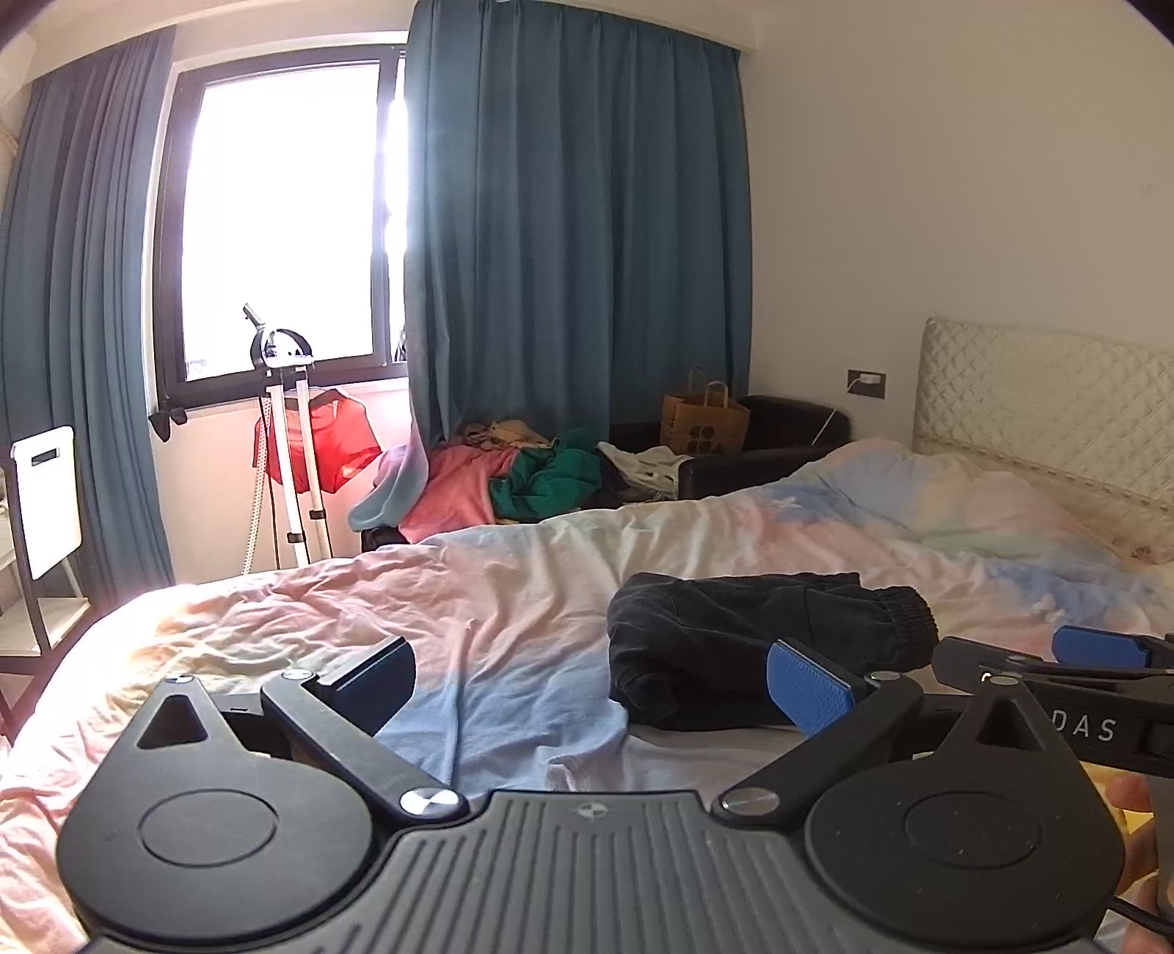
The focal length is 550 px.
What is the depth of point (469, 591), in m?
0.773
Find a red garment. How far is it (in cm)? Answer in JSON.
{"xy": [454, 501], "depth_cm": 153.6}
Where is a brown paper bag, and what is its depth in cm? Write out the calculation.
Location: (698, 422)
Edges: (662, 411), (748, 419)
Apparent size = √((748 − 662)² + (419 − 411)²) = 86 px
True size ≈ 31.3 cm
Distance = focal length × true size / apparent size = 550 × 31.3 / 86 = 200.2 cm
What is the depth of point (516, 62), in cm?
149.2
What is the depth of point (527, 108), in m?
1.587
